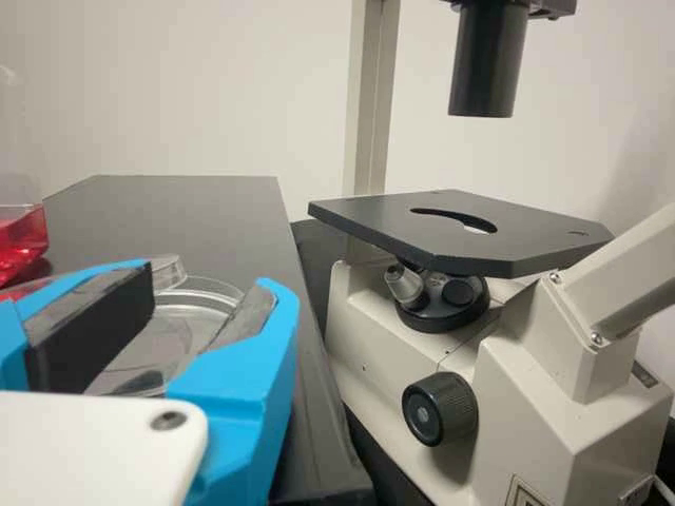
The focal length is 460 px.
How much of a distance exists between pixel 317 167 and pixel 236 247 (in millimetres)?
608

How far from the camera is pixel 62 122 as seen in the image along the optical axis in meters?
0.911

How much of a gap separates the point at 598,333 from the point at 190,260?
0.249 m

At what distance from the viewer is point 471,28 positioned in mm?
296

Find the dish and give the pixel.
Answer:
(185, 322)

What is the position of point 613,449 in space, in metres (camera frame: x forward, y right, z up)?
(0.254, 0.153, -0.107)

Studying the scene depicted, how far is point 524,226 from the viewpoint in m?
0.324

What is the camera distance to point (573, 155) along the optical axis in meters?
0.494

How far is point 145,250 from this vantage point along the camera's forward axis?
32.4 cm

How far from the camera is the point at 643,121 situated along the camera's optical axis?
1.390 ft

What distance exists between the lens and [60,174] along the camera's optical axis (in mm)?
948

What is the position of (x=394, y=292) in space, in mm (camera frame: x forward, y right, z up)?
(327, 44, -28)

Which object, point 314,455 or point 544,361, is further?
point 544,361

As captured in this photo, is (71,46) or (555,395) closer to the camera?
(555,395)

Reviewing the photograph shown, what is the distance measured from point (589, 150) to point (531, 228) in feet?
0.716

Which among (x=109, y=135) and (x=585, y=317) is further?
(x=109, y=135)

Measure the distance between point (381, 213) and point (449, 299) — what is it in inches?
3.17

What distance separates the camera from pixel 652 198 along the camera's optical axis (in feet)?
1.382
